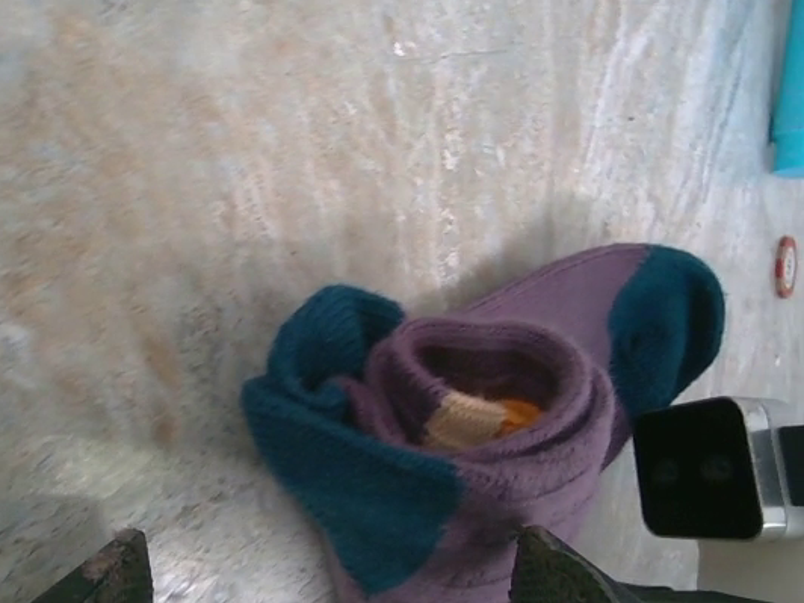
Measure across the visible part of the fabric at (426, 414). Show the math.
Actual size ≈ 6.8 cm
Edge pixels: (284, 326), (584, 513)
Size in the image = √((584 − 284)² + (513 − 326)²) = 354 px
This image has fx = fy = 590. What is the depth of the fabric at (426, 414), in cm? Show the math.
Depth = focal length × actual size ÷ size in the image = 590 × 6.8 ÷ 354 = 11.3 cm
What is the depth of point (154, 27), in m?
0.100
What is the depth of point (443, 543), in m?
0.107
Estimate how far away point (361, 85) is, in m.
0.131
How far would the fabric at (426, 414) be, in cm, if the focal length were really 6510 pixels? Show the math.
Depth = focal length × actual size ÷ size in the image = 6510 × 6.8 ÷ 354 = 125.1 cm
